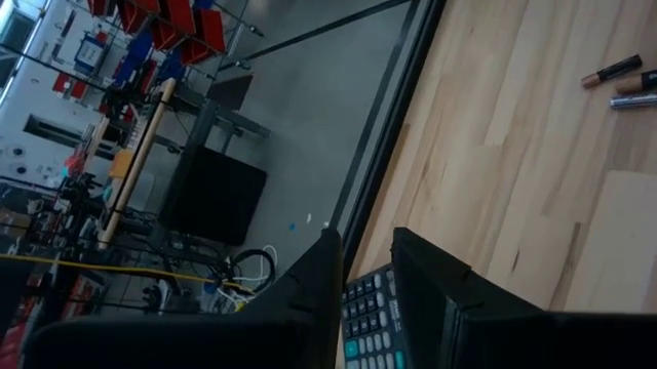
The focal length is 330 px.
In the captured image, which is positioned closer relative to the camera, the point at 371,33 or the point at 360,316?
the point at 360,316

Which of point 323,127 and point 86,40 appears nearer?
point 323,127

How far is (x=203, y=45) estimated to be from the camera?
11.323 feet

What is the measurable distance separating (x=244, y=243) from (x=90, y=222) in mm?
1182

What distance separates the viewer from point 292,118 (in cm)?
257.0

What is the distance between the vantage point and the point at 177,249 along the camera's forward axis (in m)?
2.46

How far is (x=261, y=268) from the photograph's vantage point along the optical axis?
2156 mm

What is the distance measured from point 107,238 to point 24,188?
7.067ft

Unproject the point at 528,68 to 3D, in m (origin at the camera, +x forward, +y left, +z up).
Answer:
(0.372, -0.223, 0.135)

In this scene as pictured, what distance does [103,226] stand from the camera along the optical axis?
215.0cm

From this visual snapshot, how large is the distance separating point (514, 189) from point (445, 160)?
0.09 meters

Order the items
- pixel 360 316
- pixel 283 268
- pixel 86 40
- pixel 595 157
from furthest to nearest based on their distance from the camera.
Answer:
pixel 86 40 → pixel 283 268 → pixel 360 316 → pixel 595 157

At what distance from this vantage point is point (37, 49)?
393.8 cm

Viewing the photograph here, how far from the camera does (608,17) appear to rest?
1.071ft

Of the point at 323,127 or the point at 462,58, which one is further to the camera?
the point at 323,127

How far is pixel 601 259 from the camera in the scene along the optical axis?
0.881 ft

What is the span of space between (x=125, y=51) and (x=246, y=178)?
351.5 cm

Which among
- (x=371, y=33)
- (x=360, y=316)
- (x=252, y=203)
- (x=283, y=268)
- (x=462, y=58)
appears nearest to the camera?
(x=360, y=316)

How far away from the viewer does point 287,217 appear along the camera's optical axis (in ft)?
7.06

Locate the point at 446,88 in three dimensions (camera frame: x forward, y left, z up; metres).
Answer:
(0.450, -0.157, 0.134)

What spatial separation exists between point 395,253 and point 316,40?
287.6cm

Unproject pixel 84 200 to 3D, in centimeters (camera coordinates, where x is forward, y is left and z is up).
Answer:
(256.1, 191.6, -10.2)

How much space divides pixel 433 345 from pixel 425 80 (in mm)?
470
